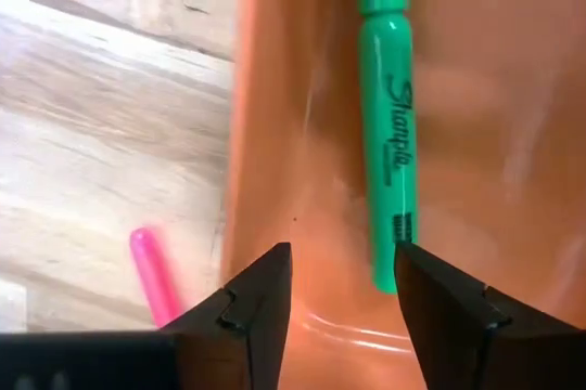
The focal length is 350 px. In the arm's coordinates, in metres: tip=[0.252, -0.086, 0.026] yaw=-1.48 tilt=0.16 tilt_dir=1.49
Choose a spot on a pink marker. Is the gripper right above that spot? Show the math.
Pink marker: pixel (149, 258)
Where the gripper would land: (353, 212)
Offset right in the picture ≈ -0.092 m
Offset up in the picture ≈ -0.026 m
Picture right, in the arm's axes = (cos(yaw), sin(yaw)) = (cos(-1.48), sin(-1.48)) = (0.091, -0.996)
Picture up, in the arm's axes = (-sin(yaw), cos(yaw)) = (0.996, 0.091)
Move = offset right × picture right + offset up × picture up = -0.092 × (0.091, -0.996) + (-0.026) × (0.996, 0.091) = (-0.034, 0.089) m
Goal = tip + move = (0.252, -0.086) + (-0.034, 0.089) = (0.218, 0.003) m
Distance to move = √((-0.034)² + 0.089²) = 0.095 m
Lined up (within 0.02 m)? 0.095 ≥ 0.02, so no
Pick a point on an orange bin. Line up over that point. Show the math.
Orange bin: pixel (535, 68)
Where the gripper would land: (353, 212)
Offset right in the picture ≈ 0.059 m
Offset up in the picture ≈ 0.056 m
Picture right, in the arm's axes = (cos(yaw), sin(yaw)) = (cos(-1.48), sin(-1.48)) = (0.091, -0.996)
Picture up, in the arm's axes = (-sin(yaw), cos(yaw)) = (0.996, 0.091)
Move = offset right × picture right + offset up × picture up = 0.059 × (0.091, -0.996) + 0.056 × (0.996, 0.091) = (0.061, -0.054) m
Goal = tip + move = (0.252, -0.086) + (0.061, -0.054) = (0.313, -0.140) m
Distance to move = √(0.061² + (-0.054)²) = 0.081 m
Lined up before moving (within 0.02 m)? 0.081 ≥ 0.02, so no
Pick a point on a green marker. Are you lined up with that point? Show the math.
Green marker: pixel (385, 33)
Where the gripper would land: (353, 212)
Offset right in the picture ≈ 0.009 m
Offset up in the picture ≈ 0.066 m
Picture right, in the arm's axes = (cos(yaw), sin(yaw)) = (cos(-1.48), sin(-1.48)) = (0.091, -0.996)
Picture up, in the arm's axes = (-sin(yaw), cos(yaw)) = (0.996, 0.091)
Move = offset right × picture right + offset up × picture up = 0.009 × (0.091, -0.996) + 0.066 × (0.996, 0.091) = (0.067, -0.003) m
Goal = tip + move = (0.252, -0.086) + (0.067, -0.003) = (0.319, -0.089) m
Distance to move = √(0.067² + (-0.003)²) = 0.067 m
Lined up (within 0.02 m)? 0.067 ≥ 0.02, so no
